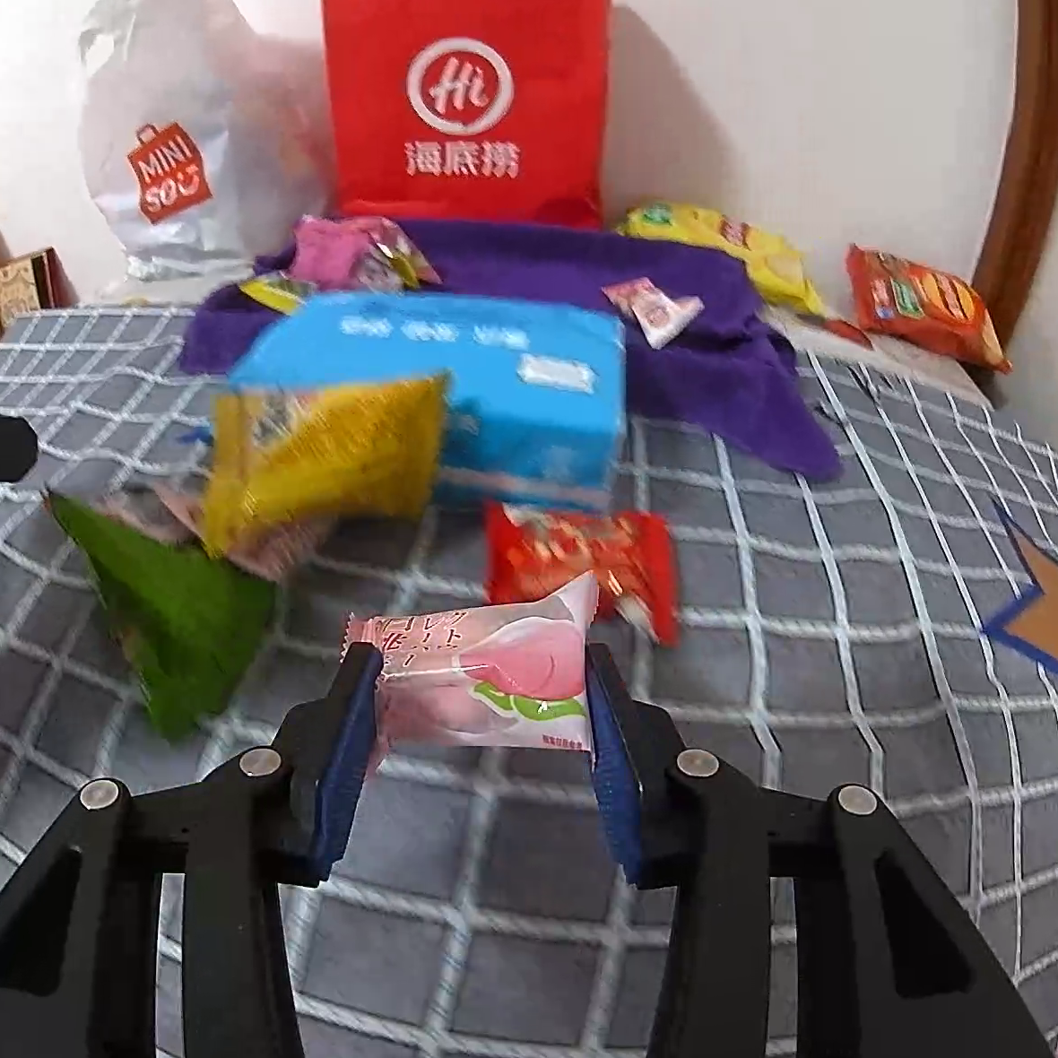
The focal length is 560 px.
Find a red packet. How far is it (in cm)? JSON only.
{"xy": [540, 551], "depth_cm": 19.1}
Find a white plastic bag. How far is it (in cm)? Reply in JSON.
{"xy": [201, 171], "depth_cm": 37.1}
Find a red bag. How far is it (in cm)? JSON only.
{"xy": [465, 70], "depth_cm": 32.5}
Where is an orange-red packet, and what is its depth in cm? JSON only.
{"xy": [933, 309], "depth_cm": 36.5}
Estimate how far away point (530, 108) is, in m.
0.34
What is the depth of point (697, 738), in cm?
15.7
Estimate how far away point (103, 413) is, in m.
0.28
